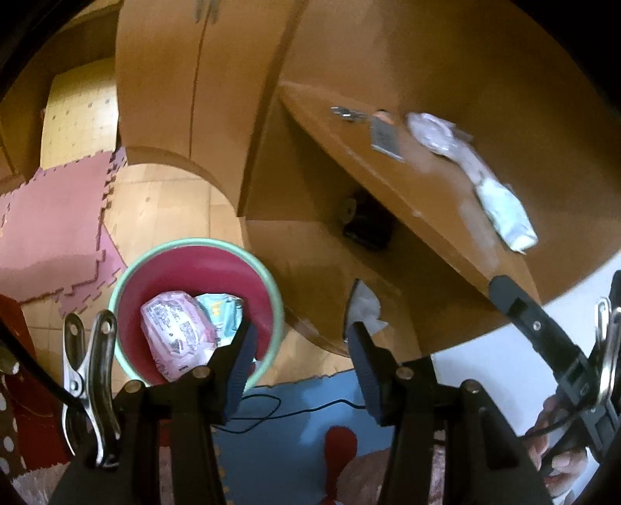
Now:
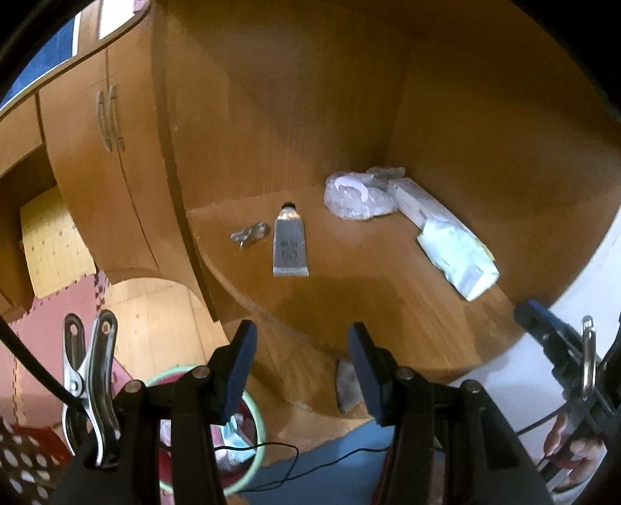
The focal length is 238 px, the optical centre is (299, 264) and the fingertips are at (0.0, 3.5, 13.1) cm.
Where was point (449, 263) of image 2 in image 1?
[500, 215]
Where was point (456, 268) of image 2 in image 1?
[505, 220]
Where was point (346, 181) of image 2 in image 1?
[432, 117]
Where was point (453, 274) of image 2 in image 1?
[501, 225]
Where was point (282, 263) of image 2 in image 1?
[380, 144]
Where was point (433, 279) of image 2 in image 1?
[485, 222]
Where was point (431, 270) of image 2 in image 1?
[483, 216]
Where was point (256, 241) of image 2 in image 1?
[353, 122]
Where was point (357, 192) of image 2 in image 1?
[440, 129]
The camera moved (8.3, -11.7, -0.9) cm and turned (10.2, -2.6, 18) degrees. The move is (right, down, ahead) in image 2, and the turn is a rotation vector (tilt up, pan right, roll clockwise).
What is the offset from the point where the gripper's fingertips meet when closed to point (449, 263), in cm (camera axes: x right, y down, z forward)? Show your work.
Same point in image 1: (500, 215)
Lens distortion: too large to triangulate
Depth ≈ 26.5 cm
Right of the camera ≈ 19.6 cm
Down from the camera ≈ -0.1 cm
From the fingertips = (right, down, depth) - fingertips = (19.6, -0.1, 26.5) - (0.0, 3.5, 13.1) = (19.6, -3.6, 13.4) cm
Would the fingertips close on that exact spot? no
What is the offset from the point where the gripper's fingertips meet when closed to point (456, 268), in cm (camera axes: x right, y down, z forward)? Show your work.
Same point in image 1: (505, 220)
Lens distortion: too large to triangulate
Depth ≈ 25.7 cm
Right of the camera ≈ 20.2 cm
Down from the camera ≈ 0.5 cm
From the fingertips = (right, down, depth) - fingertips = (20.2, 0.5, 25.7) - (0.0, 3.5, 13.1) = (20.2, -3.0, 12.6) cm
Would the fingertips close on that exact spot? no
